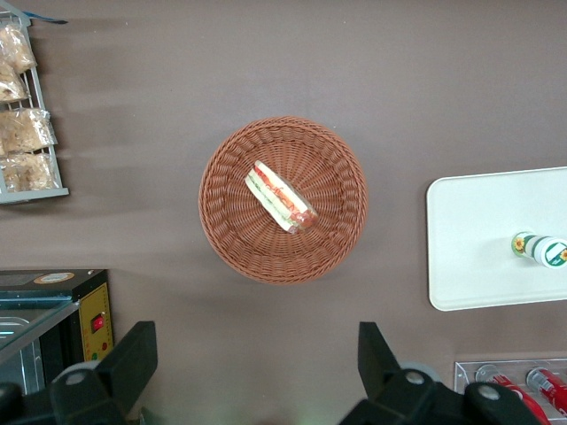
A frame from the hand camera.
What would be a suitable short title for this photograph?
Tabletop with packaged food and drinks
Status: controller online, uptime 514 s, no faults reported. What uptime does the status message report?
The reported uptime is 514 s.
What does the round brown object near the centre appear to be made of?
Woven wicker or rattan
What's the range from the camera to the tray at 469,240? Answer in a sentence.
In camera coordinates, the tray at 469,240 has a depth of 0.649 m.
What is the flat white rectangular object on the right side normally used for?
It is normally used for carrying or serving items.
